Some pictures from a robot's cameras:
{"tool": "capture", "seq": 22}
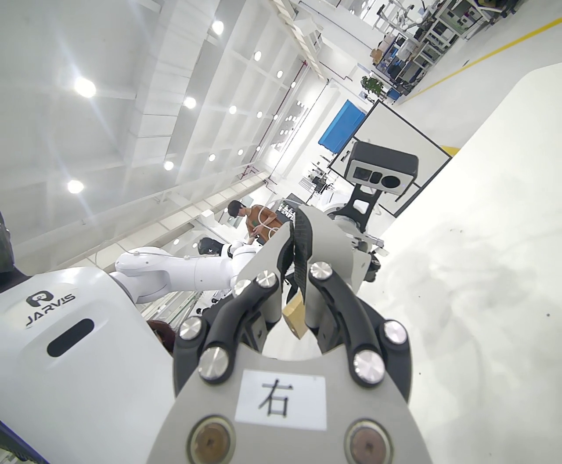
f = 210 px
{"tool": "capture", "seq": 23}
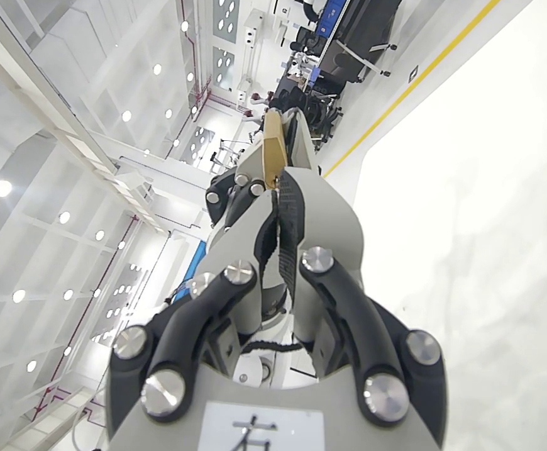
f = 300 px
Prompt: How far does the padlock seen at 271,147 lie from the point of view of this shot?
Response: 0.14 meters

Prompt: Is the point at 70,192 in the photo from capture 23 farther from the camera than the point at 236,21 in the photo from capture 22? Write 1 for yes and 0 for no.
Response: 1

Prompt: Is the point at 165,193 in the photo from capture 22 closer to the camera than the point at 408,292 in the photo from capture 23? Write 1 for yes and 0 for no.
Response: 0

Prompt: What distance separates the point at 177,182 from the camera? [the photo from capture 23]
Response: 4.81 meters

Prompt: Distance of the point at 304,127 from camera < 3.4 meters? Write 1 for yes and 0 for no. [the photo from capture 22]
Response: 0

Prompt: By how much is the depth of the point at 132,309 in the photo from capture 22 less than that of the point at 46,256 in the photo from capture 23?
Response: 3.91 meters

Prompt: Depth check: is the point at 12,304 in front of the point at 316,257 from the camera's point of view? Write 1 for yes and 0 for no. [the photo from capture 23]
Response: 0

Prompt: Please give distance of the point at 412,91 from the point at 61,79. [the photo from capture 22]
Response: 6.61 meters

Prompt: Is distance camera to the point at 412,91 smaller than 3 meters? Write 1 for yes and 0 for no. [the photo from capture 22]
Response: 0

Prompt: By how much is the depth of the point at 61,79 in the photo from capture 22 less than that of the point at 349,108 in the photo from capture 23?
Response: 1.98 meters

